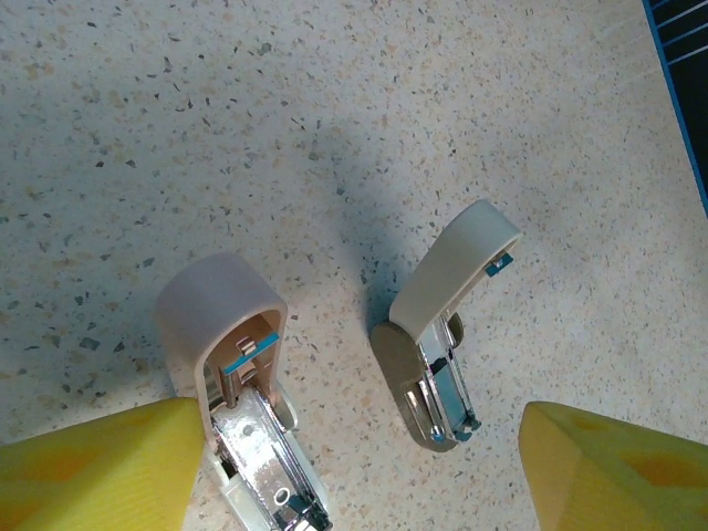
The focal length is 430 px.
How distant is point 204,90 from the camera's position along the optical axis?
14.9cm

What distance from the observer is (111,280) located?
0.126 metres

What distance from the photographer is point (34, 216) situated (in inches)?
4.64

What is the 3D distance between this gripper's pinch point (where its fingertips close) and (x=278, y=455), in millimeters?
48

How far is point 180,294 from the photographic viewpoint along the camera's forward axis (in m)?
0.080

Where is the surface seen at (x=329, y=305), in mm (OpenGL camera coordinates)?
(-10, -16, -166)

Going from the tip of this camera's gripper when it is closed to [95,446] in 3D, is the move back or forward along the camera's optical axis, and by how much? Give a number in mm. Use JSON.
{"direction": "back", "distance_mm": 24}

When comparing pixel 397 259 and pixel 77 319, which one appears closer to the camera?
pixel 77 319

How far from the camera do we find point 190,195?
142 mm

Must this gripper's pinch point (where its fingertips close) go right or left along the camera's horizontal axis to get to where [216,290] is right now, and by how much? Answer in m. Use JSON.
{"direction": "left", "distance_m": 0.027}

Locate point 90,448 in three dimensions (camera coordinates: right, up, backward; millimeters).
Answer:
(-43, -30, -69)

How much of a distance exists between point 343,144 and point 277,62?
40 millimetres

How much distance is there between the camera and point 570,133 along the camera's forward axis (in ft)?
0.932

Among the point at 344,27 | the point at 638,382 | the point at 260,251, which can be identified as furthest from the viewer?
the point at 638,382

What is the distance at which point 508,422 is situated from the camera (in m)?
0.216

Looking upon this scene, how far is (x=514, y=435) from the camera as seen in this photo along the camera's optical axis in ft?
0.712

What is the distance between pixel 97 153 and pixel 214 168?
3.5 cm

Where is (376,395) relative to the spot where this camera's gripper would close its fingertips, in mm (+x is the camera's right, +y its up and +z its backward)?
(8, -18, -80)

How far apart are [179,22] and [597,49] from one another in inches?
12.31

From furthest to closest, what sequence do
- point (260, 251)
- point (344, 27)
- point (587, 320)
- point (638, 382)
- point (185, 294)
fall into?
point (638, 382) > point (587, 320) > point (344, 27) > point (260, 251) > point (185, 294)

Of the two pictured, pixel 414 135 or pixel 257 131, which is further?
pixel 414 135

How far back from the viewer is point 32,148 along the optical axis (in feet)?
0.392

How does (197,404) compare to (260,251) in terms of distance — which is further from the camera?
(260,251)

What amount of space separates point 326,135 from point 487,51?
0.429ft

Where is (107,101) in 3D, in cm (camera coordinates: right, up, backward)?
(-7.6, 5.0, -13.2)

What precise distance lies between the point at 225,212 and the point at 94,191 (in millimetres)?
39

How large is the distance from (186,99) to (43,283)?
0.073 meters
